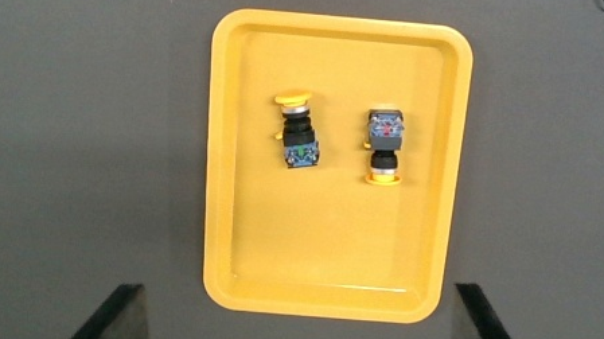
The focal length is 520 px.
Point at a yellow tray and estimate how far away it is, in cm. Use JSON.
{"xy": [312, 241], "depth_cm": 59.7}
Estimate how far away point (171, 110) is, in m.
0.572
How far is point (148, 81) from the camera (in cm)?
56.6
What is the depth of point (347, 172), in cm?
58.0
